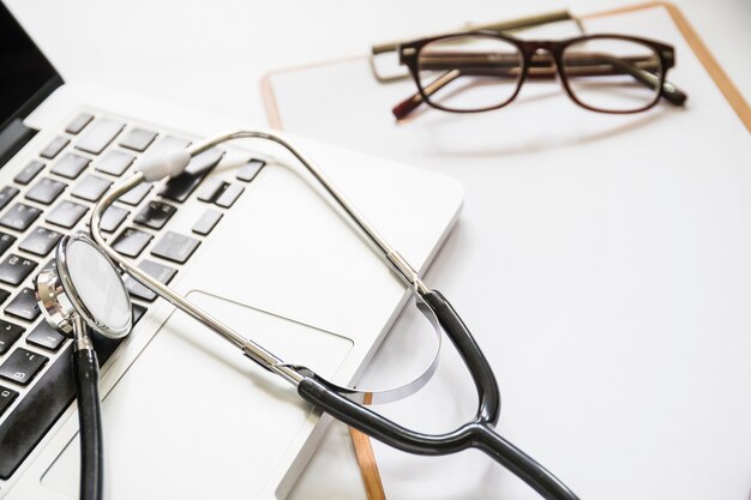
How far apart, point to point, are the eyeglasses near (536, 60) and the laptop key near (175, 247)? It's about 234 mm.
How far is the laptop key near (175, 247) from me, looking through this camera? Depth: 474 mm.
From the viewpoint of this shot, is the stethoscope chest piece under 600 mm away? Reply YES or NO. YES
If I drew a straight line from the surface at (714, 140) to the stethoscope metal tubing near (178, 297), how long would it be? Around 282 mm, point to point.
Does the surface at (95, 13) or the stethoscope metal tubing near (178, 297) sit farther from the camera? The surface at (95, 13), it's more distant.
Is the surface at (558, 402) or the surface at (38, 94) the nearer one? Pretty sure it's the surface at (558, 402).
